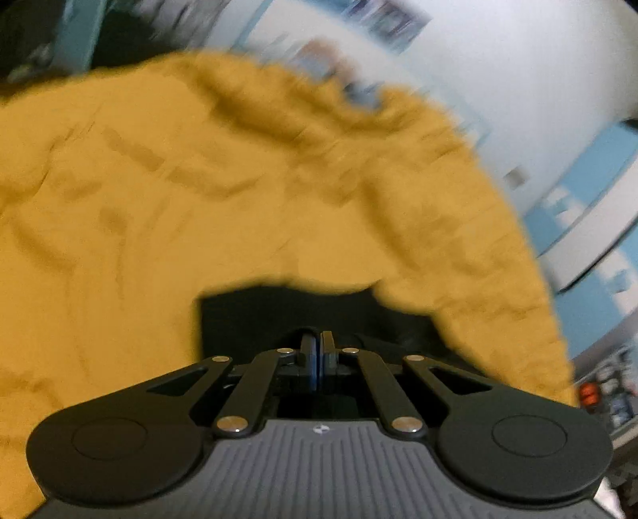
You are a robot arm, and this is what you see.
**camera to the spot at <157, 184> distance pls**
approx. 31.7 cm

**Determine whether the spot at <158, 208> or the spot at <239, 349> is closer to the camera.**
the spot at <239, 349>

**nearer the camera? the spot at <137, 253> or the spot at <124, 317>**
the spot at <124, 317>

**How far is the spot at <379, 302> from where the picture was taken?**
approx. 41.2 cm

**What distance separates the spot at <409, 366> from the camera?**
approx. 8.9 cm

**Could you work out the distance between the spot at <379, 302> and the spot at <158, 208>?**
approx. 31.3 cm

